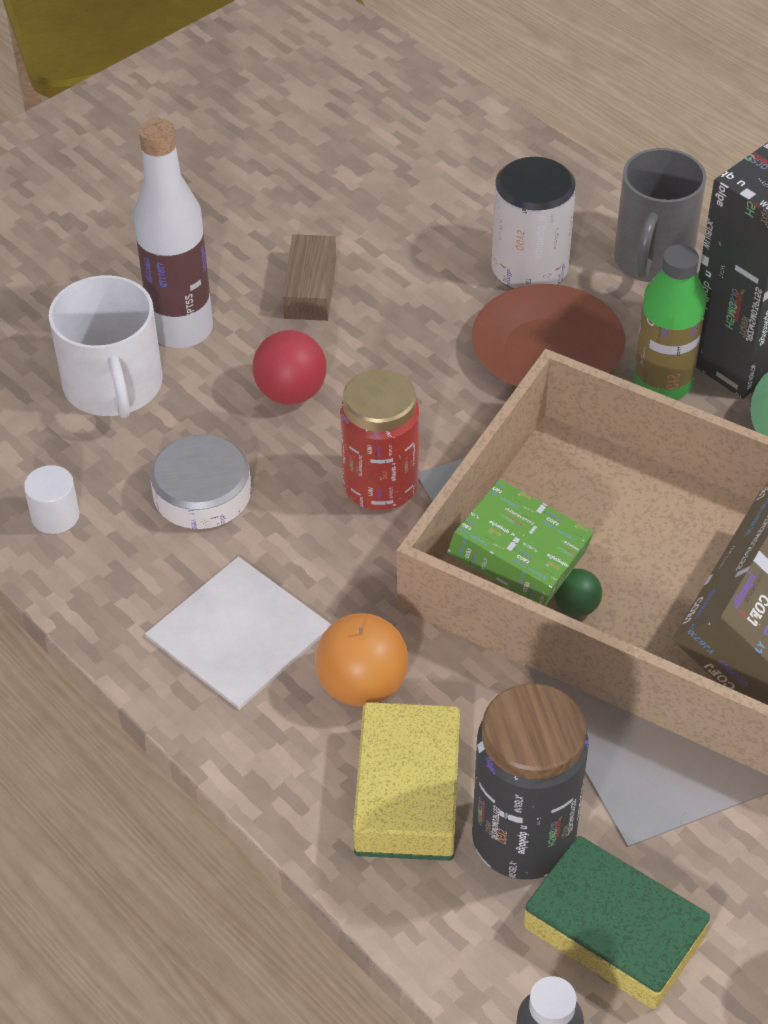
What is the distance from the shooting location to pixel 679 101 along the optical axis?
305.5cm

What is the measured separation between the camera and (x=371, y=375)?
1586 millimetres

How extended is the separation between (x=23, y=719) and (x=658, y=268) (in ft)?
3.213

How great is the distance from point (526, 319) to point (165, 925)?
2.680ft

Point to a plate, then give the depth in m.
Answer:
(546, 325), 1.781 m

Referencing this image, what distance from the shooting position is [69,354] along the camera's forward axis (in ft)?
5.473

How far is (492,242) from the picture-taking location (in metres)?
1.816

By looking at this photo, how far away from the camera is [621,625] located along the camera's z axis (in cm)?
155.8

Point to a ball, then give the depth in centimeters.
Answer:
(289, 367), 167.5 centimeters

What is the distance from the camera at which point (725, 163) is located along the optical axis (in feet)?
9.698

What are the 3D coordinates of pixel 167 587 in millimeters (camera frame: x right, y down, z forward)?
(-181, 63, 1591)

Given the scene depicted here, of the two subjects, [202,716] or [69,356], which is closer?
[202,716]

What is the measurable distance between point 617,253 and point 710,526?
0.337m

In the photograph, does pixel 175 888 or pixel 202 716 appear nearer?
pixel 202 716

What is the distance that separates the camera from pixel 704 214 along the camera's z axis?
9.449ft

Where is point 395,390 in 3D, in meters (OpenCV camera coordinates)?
(0.009, -0.100, 1.574)

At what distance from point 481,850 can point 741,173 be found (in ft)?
1.996

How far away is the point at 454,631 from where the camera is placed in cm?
155.5

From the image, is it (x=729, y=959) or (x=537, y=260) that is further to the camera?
(x=537, y=260)
